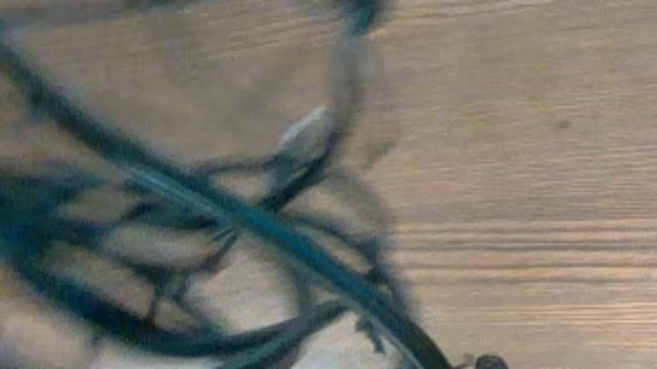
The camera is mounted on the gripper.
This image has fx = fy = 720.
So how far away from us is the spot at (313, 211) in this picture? 0.494 m.
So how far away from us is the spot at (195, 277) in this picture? 0.476 m.
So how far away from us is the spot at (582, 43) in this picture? 0.410 m.
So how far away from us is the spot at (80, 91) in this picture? 0.603 m.
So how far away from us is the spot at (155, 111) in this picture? 0.566 m.
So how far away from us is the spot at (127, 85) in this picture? 0.581 m.
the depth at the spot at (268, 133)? 0.516 m.
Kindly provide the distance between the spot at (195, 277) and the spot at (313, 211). 0.083 m.
